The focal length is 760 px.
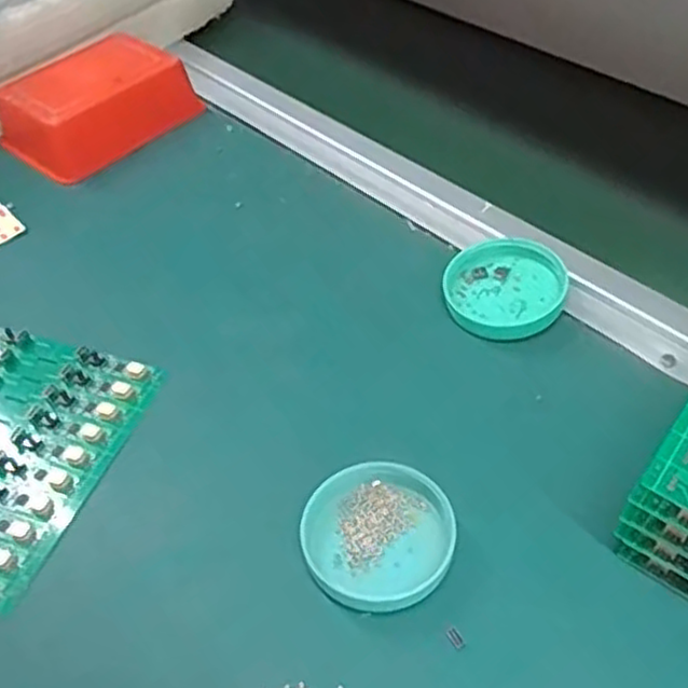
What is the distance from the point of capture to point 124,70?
55.3 cm

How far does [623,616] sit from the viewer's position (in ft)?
0.976

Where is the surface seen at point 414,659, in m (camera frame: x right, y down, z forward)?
(0.028, 0.124, 0.296)

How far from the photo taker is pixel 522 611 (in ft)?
0.995

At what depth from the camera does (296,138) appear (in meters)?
0.555

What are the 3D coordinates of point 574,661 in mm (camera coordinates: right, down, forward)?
(89, 123, 288)

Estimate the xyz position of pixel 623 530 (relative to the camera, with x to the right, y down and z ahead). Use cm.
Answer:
(11.5, 7.7, 30.7)

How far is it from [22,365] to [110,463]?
8.9cm

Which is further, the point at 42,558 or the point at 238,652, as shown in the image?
the point at 42,558

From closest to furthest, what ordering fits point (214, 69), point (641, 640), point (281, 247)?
point (641, 640), point (281, 247), point (214, 69)

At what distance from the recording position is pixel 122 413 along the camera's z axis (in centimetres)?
39.0

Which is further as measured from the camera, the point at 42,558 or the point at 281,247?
the point at 281,247

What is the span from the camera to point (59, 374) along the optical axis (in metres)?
0.405

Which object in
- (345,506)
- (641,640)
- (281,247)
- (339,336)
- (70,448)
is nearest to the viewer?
(641,640)

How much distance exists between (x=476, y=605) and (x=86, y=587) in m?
0.164

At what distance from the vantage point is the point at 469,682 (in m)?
0.288

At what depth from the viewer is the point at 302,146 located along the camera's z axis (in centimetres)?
55.1

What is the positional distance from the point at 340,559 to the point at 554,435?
0.394 ft

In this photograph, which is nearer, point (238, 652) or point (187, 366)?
point (238, 652)

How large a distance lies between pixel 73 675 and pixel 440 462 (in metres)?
0.176

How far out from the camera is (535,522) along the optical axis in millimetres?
330

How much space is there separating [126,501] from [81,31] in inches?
15.89

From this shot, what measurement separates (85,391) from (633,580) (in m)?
0.278
